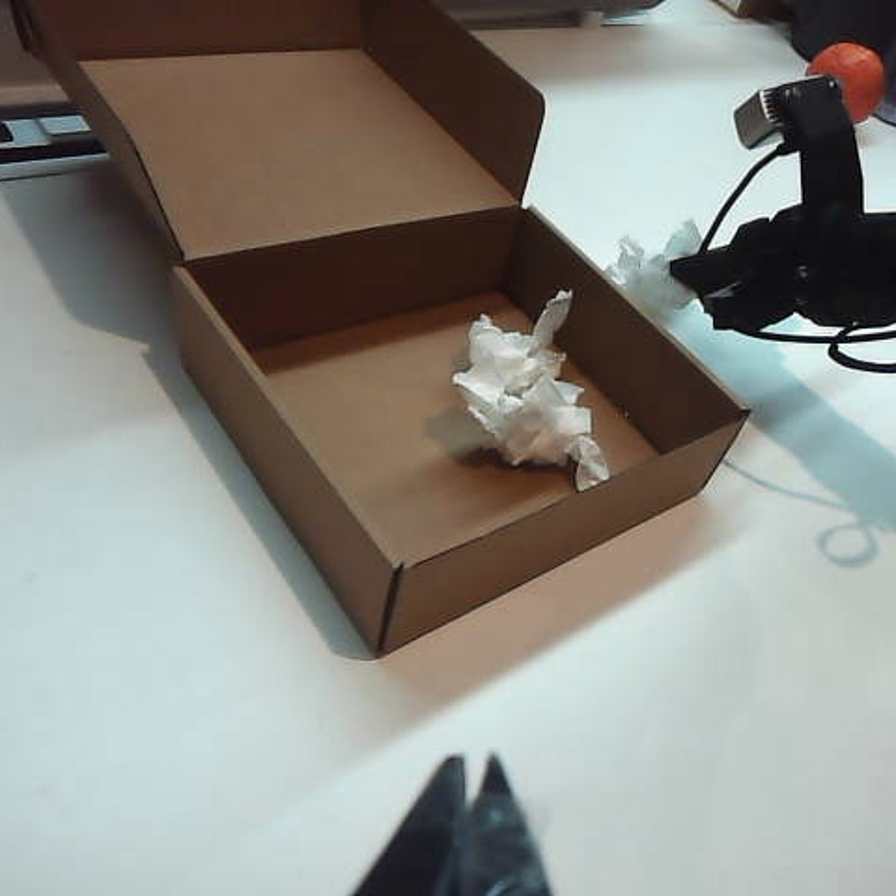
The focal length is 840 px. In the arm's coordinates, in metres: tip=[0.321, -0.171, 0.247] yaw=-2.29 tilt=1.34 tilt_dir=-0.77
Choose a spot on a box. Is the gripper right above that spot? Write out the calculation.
Box: at (325, 154)
Going straight down, the gripper lands: below the image
Gap right in the image ≈ -0.097 m
Gap up in the image ≈ 0.410 m
Image right, in the arm's axes = (cos(yaw), sin(yaw)) = (cos(-2.29), sin(-2.29)) = (-0.659, -0.752)
Image up, in the arm's axes = (-sin(yaw), cos(yaw)) = (0.752, -0.659)
Move = gap right * image right + gap up * image up = -0.097 * (-0.659, -0.752) + 0.410 * (0.752, -0.659) = (0.372, -0.197) m
Goal = tip + move = (0.321, -0.171) + (0.372, -0.197) = (0.693, -0.368) m
Length of the move = sqrt(0.372^2 + (-0.197)^2) = 0.421 m
Lined up (within 0.02 m)? 0.421 >= 0.02, so no
